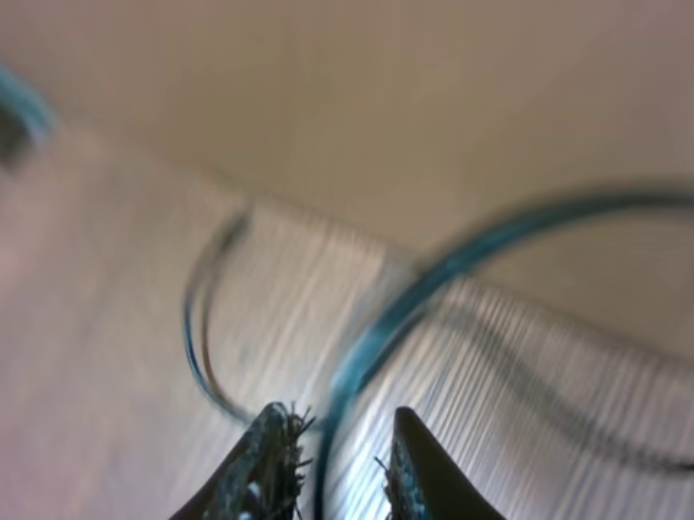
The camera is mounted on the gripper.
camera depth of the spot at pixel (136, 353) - 14 in
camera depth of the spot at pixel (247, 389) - 13 in
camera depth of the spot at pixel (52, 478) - 14 in
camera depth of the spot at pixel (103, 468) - 13 in
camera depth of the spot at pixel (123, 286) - 15 in
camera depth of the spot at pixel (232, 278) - 14 in
